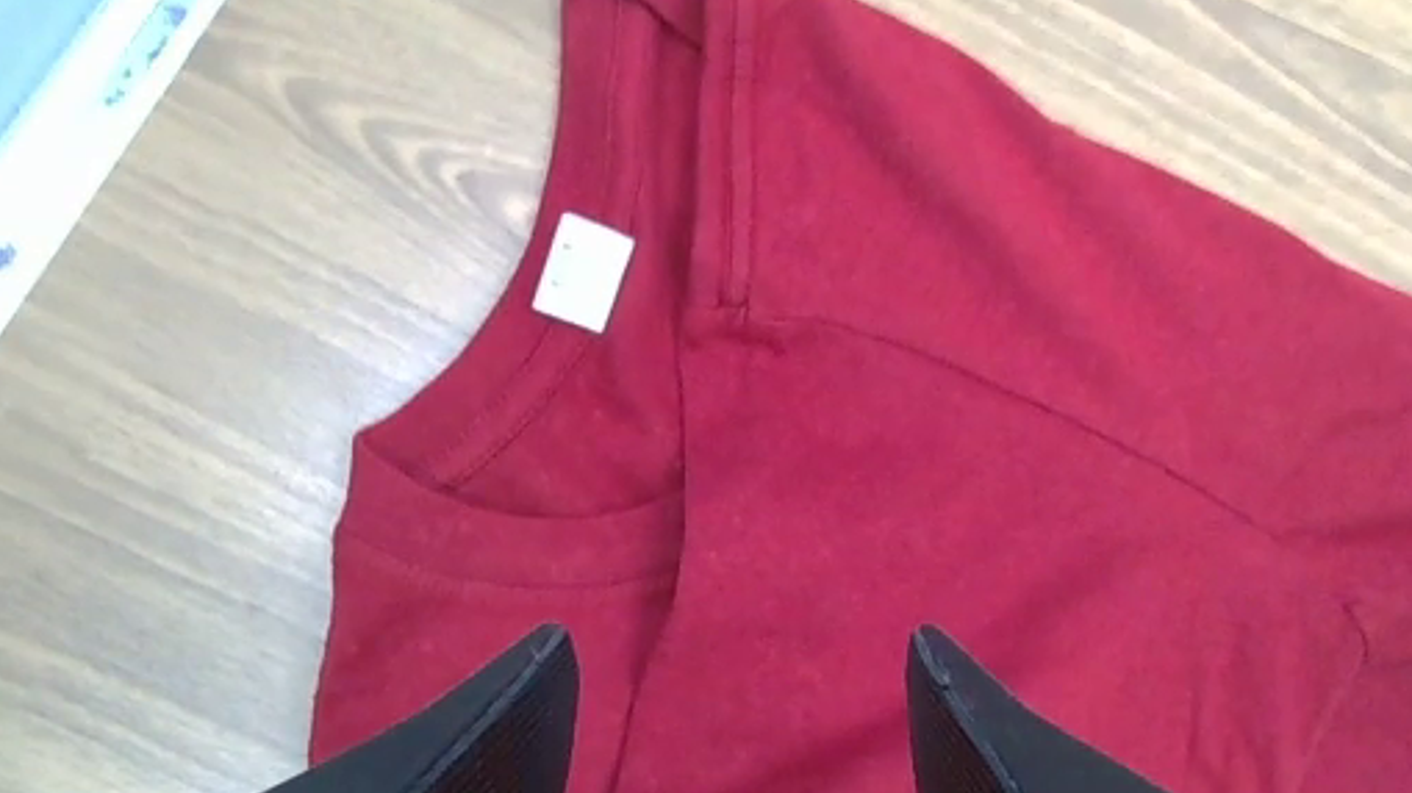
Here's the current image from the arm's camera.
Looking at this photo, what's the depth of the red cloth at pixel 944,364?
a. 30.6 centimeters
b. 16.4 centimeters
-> a
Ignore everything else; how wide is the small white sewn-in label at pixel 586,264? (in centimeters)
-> 2.0 centimeters
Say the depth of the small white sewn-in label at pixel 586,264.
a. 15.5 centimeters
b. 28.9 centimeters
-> b
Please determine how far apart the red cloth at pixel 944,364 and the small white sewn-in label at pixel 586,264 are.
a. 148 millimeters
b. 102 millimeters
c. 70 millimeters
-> b
